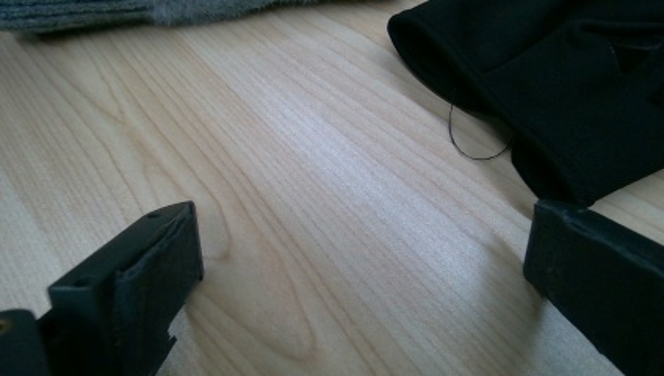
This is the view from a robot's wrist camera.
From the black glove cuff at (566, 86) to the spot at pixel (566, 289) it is 76 mm.
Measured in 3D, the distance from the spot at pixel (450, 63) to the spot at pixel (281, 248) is 85 mm.
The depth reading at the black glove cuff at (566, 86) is 115 mm.
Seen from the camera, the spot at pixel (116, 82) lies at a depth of 129 mm.
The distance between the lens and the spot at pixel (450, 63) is 118 mm.
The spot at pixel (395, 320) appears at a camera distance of 92 mm.
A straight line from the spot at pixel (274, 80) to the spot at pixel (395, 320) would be 95 mm long.
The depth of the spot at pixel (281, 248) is 100 mm.
